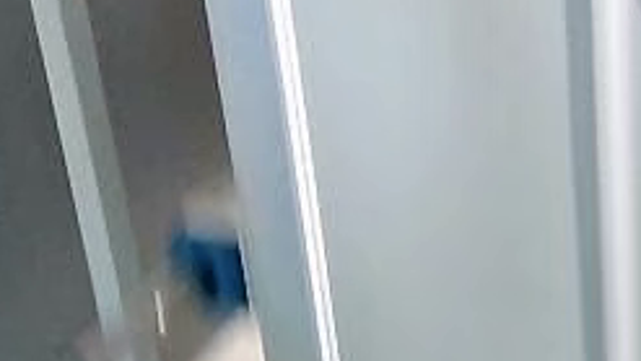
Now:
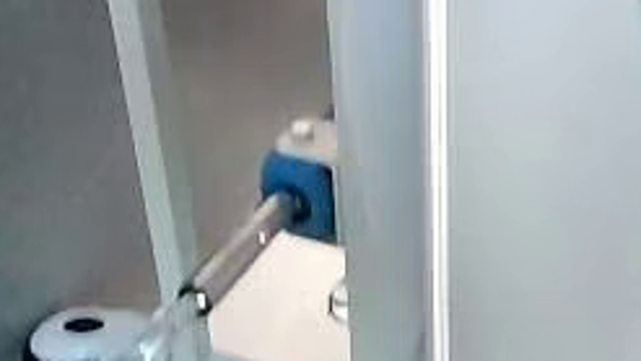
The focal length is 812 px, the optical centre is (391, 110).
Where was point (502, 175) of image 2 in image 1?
[380, 217]
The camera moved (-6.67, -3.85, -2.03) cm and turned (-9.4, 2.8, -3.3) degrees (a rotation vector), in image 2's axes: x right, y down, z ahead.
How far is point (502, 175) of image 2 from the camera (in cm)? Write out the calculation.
In image 1: (380, 217)
Lens distortion: small
Without the rotation = (380, 217) rotated by (9.4, -2.8, 3.3) degrees = (338, 81)
Parallax in x = 338 - 502 = -164 px
Pixels from centre = 338 - 391 = -53 px
Depth = (focal length × move right - pixels from centre × move ahead) / parallax = (812 × (-6.67) - (-53) × (-2.03)) / (-164) = (-5416.04 - 107.59) / (-164) = -5523.63 / (-164) = 33.7 cm
